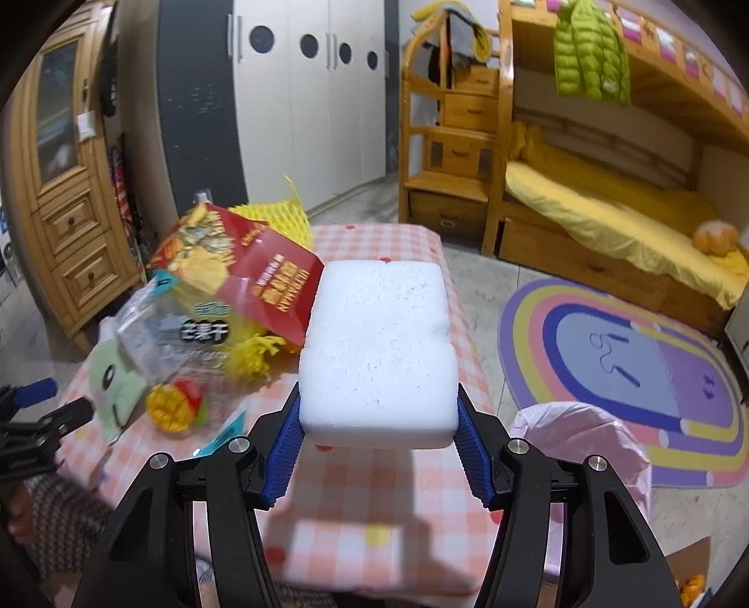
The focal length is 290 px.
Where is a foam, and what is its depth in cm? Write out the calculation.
Location: (379, 351)
Opposite edges: (301, 354), (455, 354)
Size in the image = 455 − 301 = 154 px
Real size ≈ 6.3 cm
Distance from the camera = focal length × real size ÷ size in the image = 290 × 6.3 ÷ 154 = 11.9 cm
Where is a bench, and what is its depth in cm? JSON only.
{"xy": [375, 538], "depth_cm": 12.4}
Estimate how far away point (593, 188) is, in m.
1.432
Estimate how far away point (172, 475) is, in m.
0.057
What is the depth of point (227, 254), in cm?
21.1
